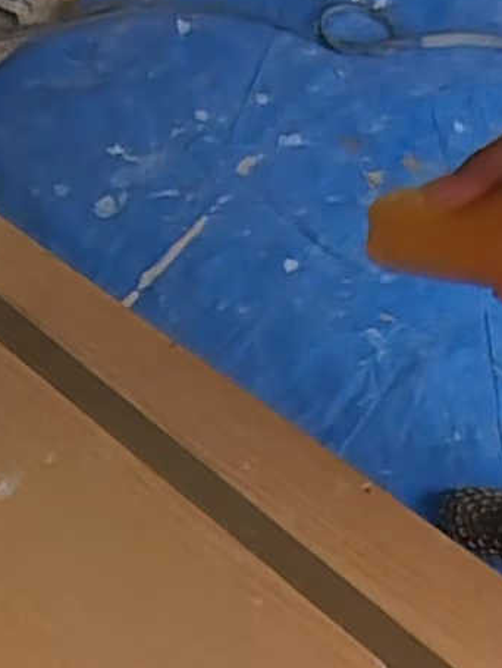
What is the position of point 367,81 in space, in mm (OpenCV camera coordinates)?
(207, -446, 1633)

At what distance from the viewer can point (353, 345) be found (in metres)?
1.361

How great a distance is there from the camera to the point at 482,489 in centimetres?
121.8

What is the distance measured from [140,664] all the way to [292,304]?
0.941 metres

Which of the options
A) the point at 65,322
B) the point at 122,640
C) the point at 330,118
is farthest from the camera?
the point at 330,118

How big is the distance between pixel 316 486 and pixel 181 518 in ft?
0.326

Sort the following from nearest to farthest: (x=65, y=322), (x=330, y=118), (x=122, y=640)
(x=122, y=640)
(x=65, y=322)
(x=330, y=118)

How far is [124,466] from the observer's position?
0.588 meters

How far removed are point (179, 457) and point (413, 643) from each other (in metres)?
0.207

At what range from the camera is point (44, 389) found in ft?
2.024

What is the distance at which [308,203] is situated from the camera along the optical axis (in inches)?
58.69

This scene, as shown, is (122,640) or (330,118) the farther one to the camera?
(330,118)

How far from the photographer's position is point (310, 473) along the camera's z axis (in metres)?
0.593

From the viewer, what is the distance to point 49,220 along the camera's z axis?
1468 mm

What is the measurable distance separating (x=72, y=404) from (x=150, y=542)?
0.409 feet

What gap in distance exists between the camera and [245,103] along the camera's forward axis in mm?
1611

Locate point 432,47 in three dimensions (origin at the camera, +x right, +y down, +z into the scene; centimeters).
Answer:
(33.0, -51.5, 168.5)

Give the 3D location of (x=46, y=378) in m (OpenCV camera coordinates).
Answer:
(-0.155, 0.034, 0.622)

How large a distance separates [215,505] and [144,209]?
0.971m

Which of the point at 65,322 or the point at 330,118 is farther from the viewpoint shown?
the point at 330,118

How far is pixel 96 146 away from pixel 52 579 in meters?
1.111

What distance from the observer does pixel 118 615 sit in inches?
20.61
